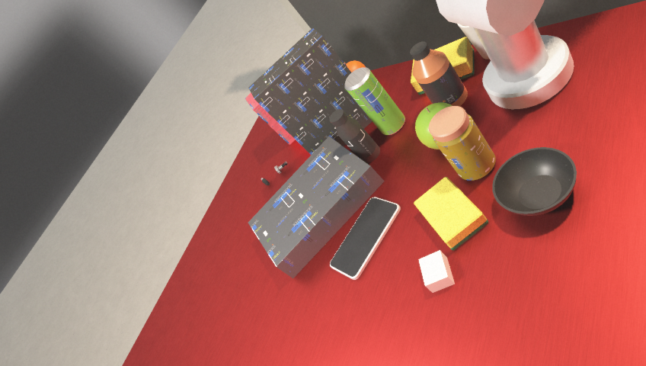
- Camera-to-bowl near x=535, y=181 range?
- 625 millimeters
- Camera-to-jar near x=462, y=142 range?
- 632 millimeters
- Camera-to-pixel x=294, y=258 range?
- 794 millimeters
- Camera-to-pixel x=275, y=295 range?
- 815 millimeters
